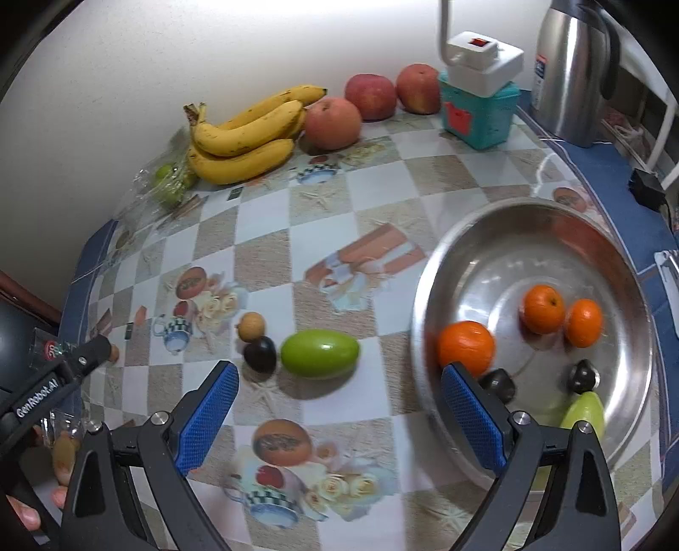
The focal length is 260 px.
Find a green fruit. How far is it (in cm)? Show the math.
Location: (314, 352)
Edge pixels: (280, 354), (358, 354)
Size in the image = 358 - 280 = 78 px
True size ≈ 5.5 cm
Depth = focal length * true size / size in the image = 260 * 5.5 / 78 = 18.3 cm
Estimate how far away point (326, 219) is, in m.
0.252
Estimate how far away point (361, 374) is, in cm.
18.8
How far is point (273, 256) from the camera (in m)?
0.251
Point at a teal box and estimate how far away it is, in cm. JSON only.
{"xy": [482, 121], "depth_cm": 20.7}
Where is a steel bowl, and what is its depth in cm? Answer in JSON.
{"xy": [512, 246], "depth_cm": 18.8}
